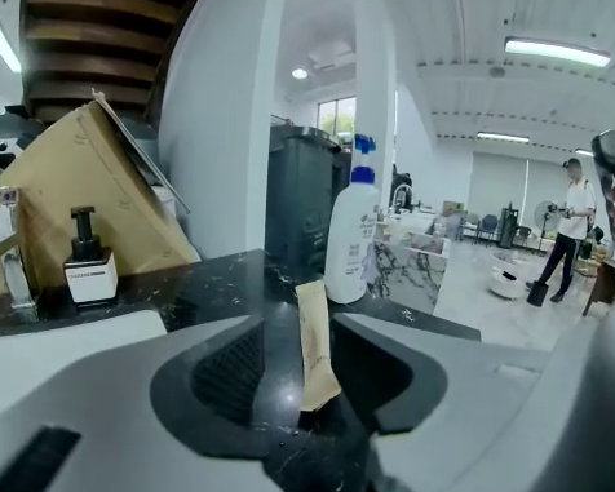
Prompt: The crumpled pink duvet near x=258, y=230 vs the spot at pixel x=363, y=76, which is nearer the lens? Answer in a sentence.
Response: I can't spot any crumpled pink duvet.

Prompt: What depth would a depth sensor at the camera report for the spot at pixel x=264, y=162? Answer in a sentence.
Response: That's 70.8 centimeters.

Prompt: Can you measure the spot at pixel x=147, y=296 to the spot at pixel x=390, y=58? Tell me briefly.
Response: Approximately 177.3 centimeters.

